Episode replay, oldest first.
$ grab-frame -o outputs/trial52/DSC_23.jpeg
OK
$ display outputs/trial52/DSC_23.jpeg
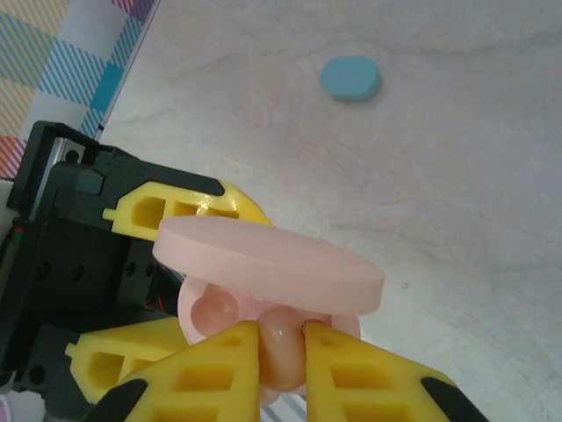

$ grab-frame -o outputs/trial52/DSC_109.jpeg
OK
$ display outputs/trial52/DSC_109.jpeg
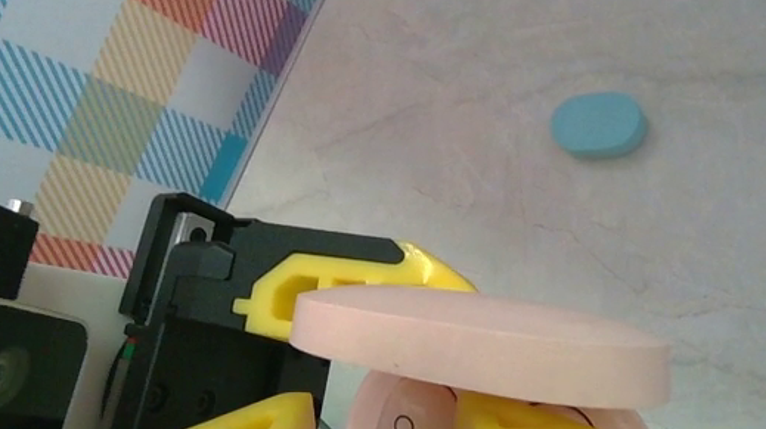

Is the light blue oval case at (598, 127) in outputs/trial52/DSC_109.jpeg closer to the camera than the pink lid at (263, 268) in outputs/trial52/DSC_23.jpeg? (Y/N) N
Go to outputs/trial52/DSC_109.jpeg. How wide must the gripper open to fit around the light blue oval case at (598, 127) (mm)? 43 mm
